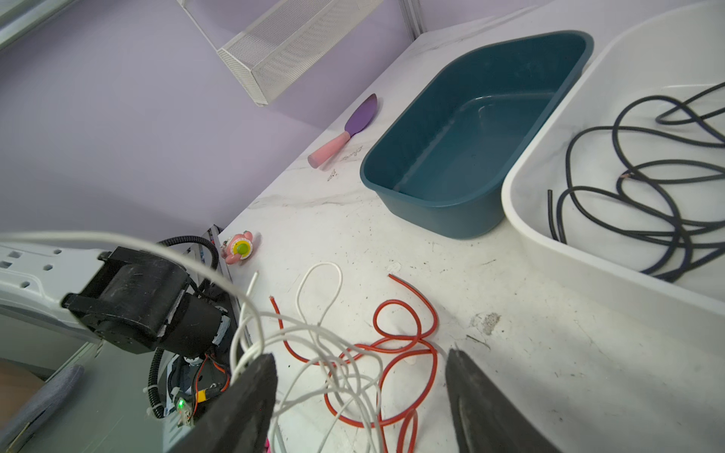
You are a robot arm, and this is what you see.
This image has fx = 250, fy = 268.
Query: Do you think the teal bin seen at (x=443, y=219) or the white bin seen at (x=588, y=266) is closer to the camera?
Result: white bin
Query: Does the spot at (x=623, y=197) lie beyond 80 mm of the camera?
Result: yep
Query: Is the table seen at (x=549, y=353) nearer the camera than the small pink toy seen at (x=239, y=249), or is it the reverse?
Result: table
Query: What distance is the purple spatula seen at (x=363, y=115) from the camera at (mm)? Just the number.
Result: 530
Query: which one is more distant the spot at (x=341, y=185) or the spot at (x=496, y=395)
Result: spot at (x=341, y=185)
Query: If I drew a straight line from the spot at (x=544, y=150) to the spot at (x=575, y=184), how long would it be (mm)? Just the number.
Result: 57
Query: Can you estimate how far the small pink toy seen at (x=239, y=249) is from the table seen at (x=549, y=353) (mm)? Just the number.
Result: 399
